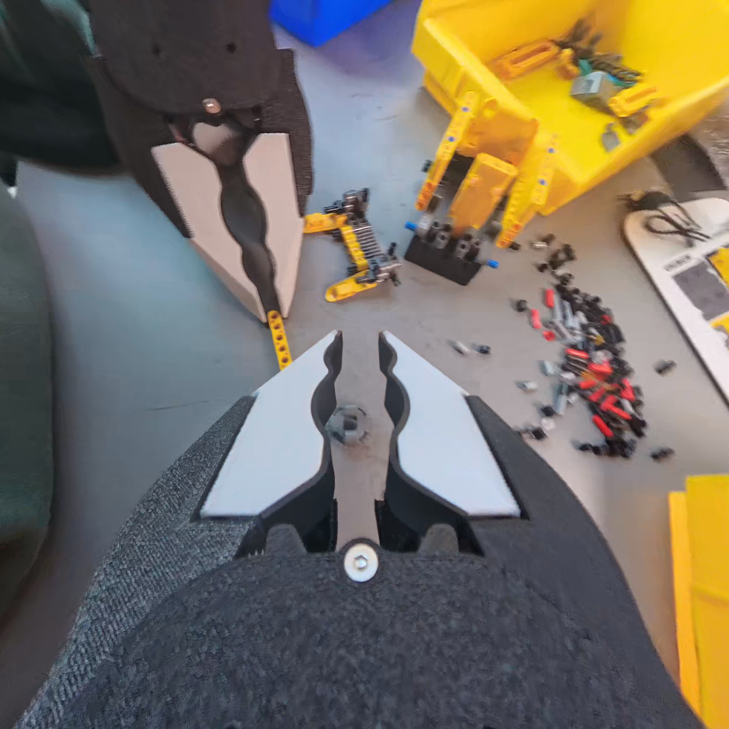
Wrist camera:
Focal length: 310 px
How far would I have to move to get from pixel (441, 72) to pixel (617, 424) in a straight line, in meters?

It's about 0.325m.

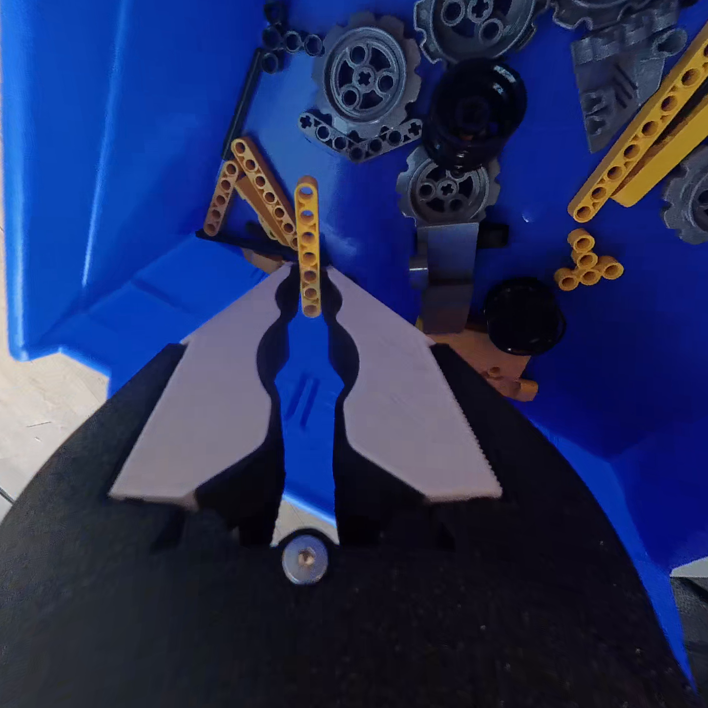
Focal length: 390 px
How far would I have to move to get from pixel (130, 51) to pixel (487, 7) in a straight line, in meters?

It's about 0.107m.

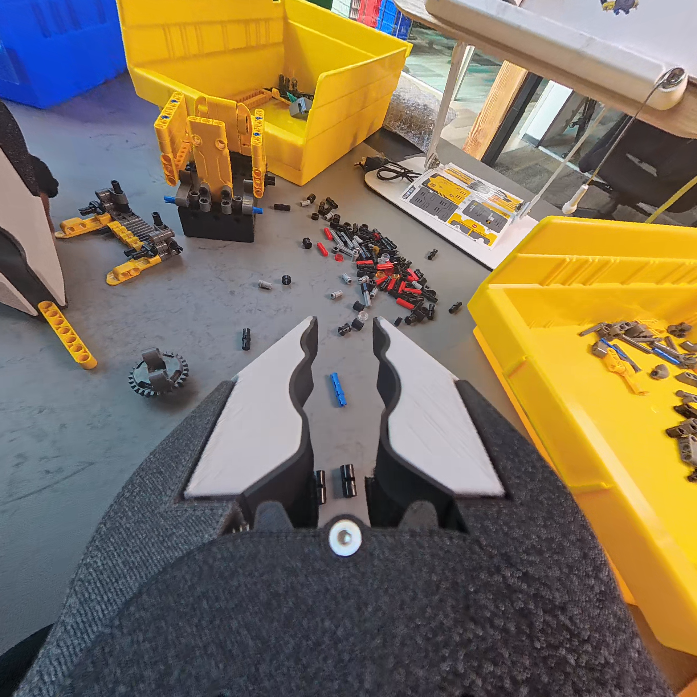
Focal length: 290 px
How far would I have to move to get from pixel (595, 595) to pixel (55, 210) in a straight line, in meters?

It's about 0.365m.

